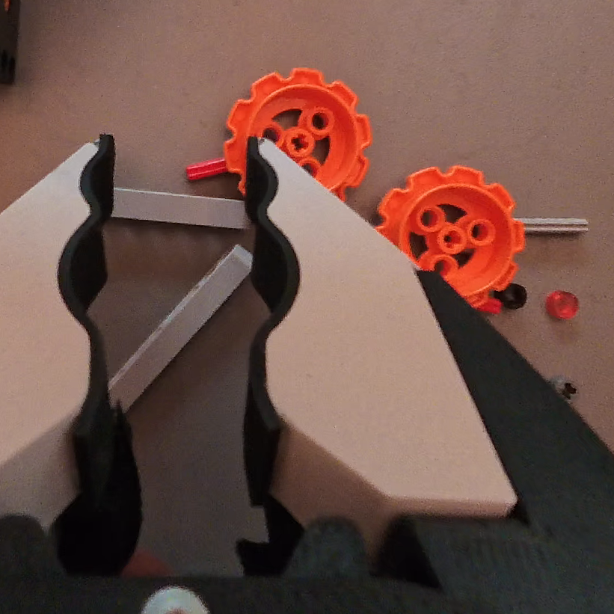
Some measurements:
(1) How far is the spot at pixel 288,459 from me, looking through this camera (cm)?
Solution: 7.4 cm
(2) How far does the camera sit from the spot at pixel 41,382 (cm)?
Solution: 7.2 cm
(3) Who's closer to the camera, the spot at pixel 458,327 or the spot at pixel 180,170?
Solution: the spot at pixel 458,327
